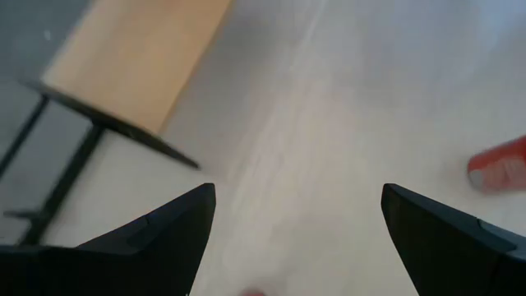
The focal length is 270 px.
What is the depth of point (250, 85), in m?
0.47
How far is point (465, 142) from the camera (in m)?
0.40
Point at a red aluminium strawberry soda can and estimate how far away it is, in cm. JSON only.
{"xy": [497, 165], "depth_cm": 33.5}
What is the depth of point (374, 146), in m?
0.42
